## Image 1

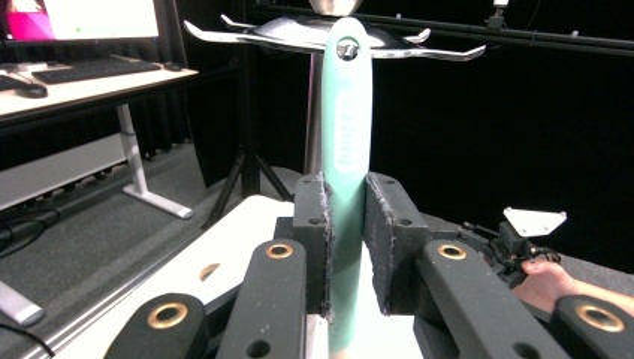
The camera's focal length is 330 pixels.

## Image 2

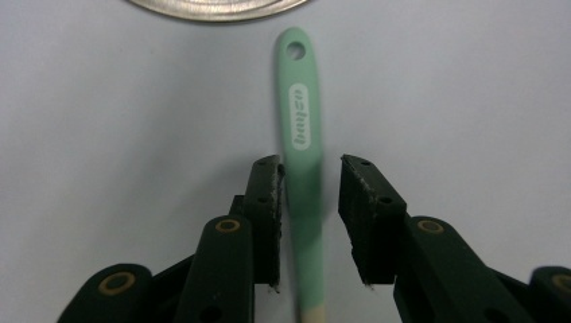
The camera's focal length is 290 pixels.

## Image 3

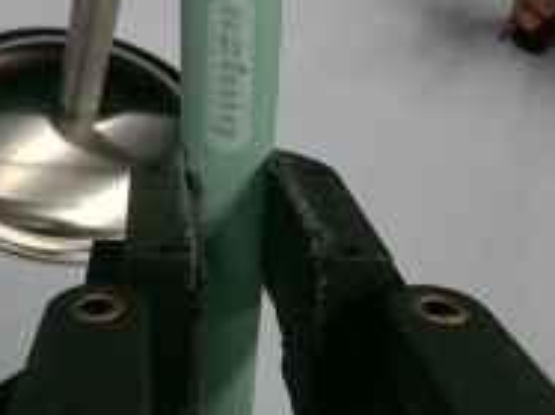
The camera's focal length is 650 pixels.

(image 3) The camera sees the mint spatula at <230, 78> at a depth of 0.3 ft.
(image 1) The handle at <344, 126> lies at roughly 0.3 ft from the camera.
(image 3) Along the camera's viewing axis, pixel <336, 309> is 0.3 ft out.
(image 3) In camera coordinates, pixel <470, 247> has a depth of 1.1 ft.
